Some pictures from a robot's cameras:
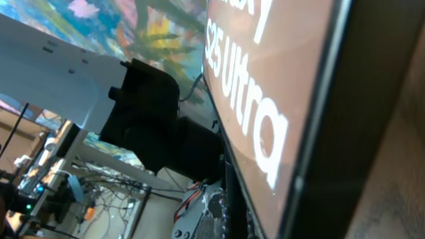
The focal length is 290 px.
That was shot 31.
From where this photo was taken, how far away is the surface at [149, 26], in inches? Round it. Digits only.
45
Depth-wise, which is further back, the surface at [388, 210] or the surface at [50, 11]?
surface at [50, 11]
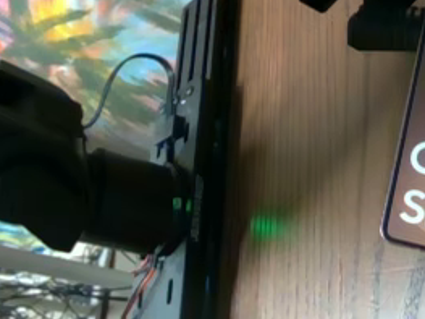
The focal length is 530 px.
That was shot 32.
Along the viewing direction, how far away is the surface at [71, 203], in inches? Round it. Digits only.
12
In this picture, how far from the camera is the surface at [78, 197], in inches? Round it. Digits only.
12
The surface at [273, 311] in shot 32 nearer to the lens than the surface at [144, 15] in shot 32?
yep
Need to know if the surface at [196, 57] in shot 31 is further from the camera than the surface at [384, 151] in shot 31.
yep
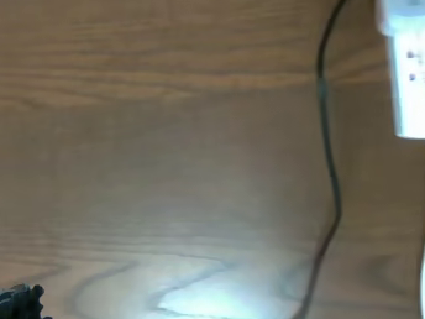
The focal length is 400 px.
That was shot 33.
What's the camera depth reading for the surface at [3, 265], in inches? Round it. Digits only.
18
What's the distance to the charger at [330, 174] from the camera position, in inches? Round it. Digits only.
17
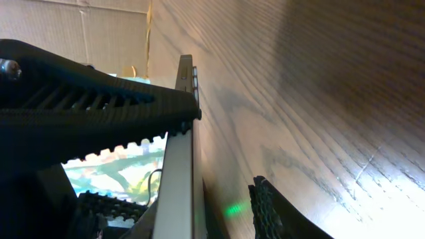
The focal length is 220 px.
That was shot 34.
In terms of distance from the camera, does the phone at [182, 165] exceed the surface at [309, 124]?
nope
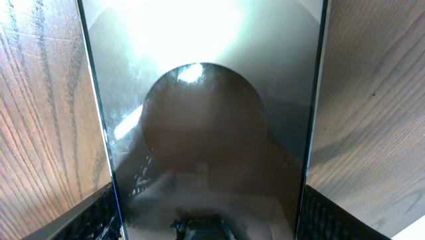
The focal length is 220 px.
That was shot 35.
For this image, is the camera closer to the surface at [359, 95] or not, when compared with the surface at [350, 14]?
nope
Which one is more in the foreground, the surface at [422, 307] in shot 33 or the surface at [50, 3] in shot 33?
surface at [422, 307] in shot 33
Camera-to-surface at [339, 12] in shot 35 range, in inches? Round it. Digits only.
6
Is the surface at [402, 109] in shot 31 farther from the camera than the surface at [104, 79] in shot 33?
nope
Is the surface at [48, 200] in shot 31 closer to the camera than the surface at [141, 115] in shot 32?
yep
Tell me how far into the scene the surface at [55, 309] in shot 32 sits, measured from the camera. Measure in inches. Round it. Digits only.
103
